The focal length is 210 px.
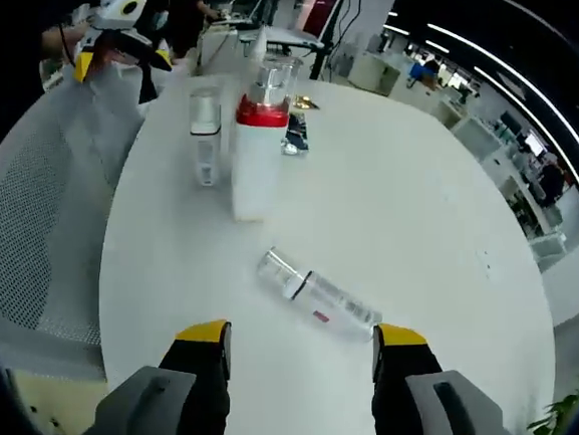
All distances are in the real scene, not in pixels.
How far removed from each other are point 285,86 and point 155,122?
33.5cm

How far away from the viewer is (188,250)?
0.196 metres

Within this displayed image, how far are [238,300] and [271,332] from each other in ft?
0.136

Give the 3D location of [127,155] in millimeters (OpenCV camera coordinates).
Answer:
(-280, -112, 278)

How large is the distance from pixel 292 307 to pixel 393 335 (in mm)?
121

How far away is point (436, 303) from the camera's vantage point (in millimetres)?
215

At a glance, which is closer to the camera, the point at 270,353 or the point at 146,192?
the point at 270,353

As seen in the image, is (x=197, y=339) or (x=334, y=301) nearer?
(x=197, y=339)

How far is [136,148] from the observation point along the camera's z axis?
269 mm

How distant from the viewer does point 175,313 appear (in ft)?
0.515

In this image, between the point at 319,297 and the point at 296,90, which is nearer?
the point at 319,297

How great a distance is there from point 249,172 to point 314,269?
0.117m

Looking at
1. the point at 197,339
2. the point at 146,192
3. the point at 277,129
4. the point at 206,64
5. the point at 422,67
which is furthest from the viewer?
the point at 422,67

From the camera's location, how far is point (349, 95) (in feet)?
1.917

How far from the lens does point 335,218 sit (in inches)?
10.28

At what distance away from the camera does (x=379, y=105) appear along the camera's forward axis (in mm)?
608

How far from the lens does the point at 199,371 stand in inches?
2.31

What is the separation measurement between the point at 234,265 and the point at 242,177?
86 millimetres

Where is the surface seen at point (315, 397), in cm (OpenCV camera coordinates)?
(2.3, 15.9, 13.7)

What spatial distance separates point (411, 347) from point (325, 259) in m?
0.158

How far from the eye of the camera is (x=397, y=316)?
0.197 meters

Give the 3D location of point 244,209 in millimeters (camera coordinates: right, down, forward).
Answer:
(-45, -8, 207)

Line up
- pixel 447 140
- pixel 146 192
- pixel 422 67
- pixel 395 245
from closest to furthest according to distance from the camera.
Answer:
1. pixel 146 192
2. pixel 395 245
3. pixel 447 140
4. pixel 422 67
